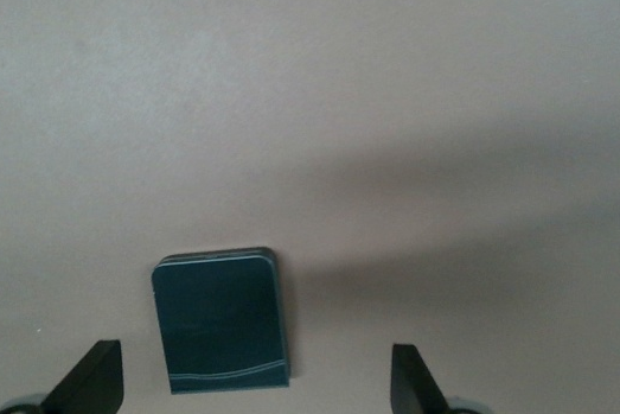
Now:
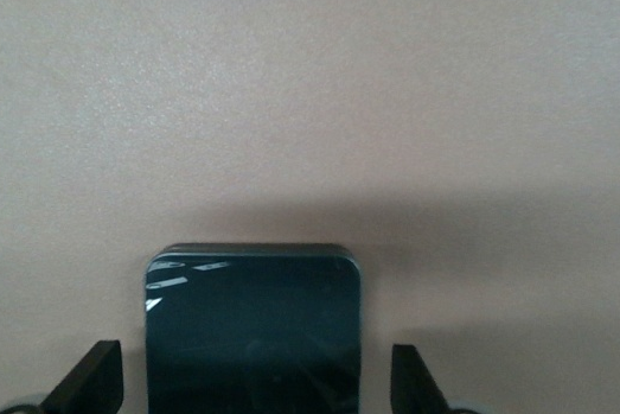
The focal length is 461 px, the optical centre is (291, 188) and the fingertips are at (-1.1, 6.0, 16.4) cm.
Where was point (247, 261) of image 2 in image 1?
[231, 265]
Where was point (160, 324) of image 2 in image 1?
[168, 316]
